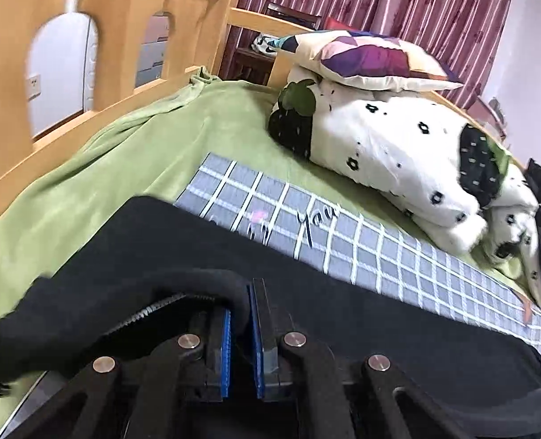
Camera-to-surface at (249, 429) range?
Around 0.165 m.
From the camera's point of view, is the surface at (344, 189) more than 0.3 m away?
Yes.
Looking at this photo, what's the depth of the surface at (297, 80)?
Around 0.547 m.
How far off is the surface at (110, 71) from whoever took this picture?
Around 0.325 m.
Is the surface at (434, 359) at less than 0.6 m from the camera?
Yes.
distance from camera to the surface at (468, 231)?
Around 0.459 m.
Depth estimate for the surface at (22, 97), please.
Around 0.178 m.
